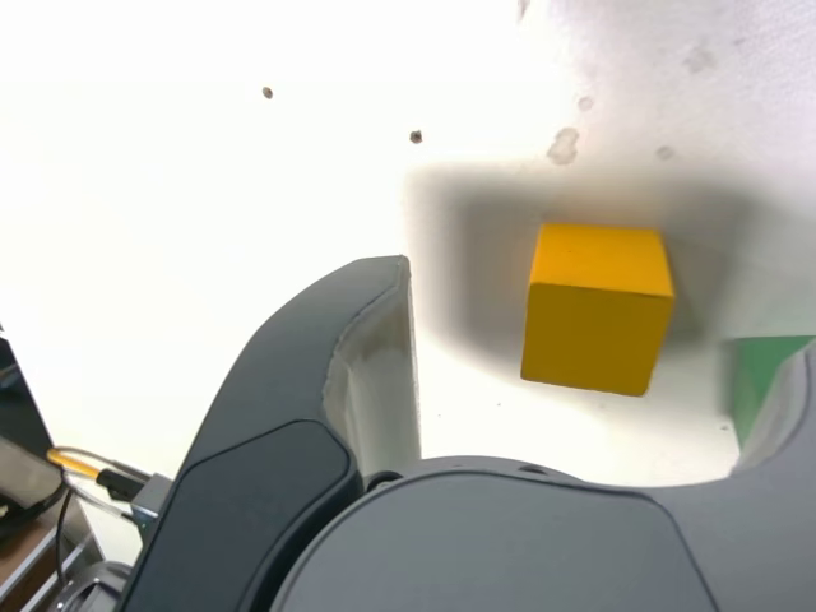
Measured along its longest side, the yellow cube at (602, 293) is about 5.5 centimeters.
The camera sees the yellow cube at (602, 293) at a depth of 14.0 centimeters.
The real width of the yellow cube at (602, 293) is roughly 3.9 centimeters.
